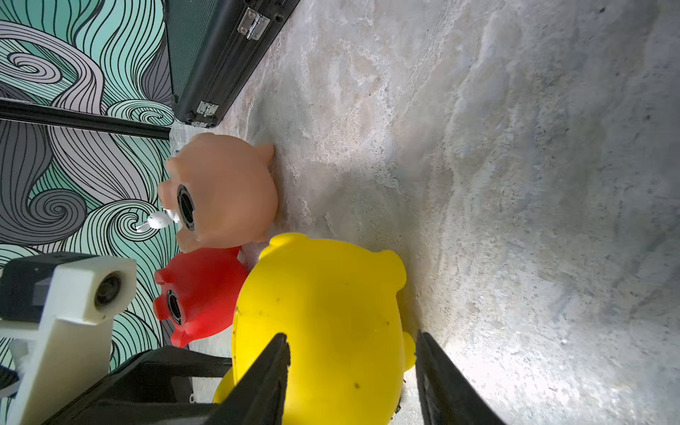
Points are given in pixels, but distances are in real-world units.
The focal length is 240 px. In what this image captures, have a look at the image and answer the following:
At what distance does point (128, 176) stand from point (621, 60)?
96.5cm

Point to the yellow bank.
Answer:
(323,324)

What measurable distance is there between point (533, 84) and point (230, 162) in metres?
0.24

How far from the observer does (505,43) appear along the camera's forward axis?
0.13 m

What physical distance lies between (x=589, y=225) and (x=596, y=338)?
4.8cm

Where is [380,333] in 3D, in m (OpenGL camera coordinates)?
(0.018, -0.060, -0.124)

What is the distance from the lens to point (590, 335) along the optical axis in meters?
0.11

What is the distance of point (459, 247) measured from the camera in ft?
0.49

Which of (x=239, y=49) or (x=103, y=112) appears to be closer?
(x=239, y=49)

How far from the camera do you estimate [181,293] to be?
0.28 m

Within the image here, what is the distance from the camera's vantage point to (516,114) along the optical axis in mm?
127

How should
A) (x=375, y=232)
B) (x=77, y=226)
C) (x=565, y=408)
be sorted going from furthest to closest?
(x=77, y=226)
(x=375, y=232)
(x=565, y=408)

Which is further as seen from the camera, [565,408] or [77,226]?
[77,226]

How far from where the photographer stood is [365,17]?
0.633ft

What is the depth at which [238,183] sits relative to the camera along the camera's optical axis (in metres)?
0.23

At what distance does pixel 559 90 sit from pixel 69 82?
0.88 metres

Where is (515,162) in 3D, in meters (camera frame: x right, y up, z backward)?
(0.091, 0.024, -0.128)

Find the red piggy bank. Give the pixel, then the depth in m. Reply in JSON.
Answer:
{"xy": [202, 294], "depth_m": 0.291}

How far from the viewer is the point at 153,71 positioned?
0.56 m
